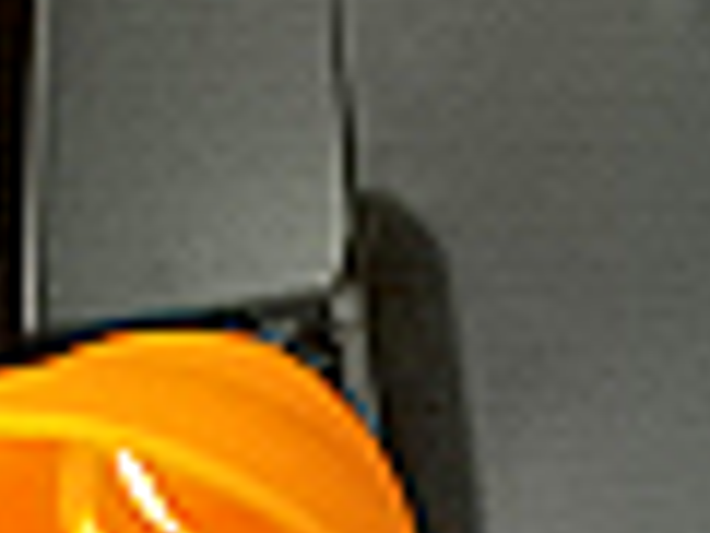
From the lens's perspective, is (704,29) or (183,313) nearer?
(704,29)

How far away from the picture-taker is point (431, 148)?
1.416 ft

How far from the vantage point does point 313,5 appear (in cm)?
50.6

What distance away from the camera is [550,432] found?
0.407 m

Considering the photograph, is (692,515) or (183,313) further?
(183,313)

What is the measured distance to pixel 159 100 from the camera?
0.535m

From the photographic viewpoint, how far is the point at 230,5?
529 mm

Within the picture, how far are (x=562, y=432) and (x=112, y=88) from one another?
290 millimetres

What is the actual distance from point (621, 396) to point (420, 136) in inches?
4.94

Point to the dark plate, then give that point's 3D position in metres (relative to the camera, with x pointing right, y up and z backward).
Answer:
(644, 219), at (0.106, 0.018, -0.407)

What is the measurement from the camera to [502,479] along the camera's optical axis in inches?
16.09

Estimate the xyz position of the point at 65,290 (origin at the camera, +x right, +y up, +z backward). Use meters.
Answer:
(-0.147, -0.012, -0.533)

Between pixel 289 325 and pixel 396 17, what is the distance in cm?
13.5

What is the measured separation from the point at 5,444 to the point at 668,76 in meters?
0.326

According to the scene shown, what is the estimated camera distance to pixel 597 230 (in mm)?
411

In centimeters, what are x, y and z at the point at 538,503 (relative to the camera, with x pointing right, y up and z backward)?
(6.6, -8.6, -40.6)

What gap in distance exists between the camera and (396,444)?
0.416 meters
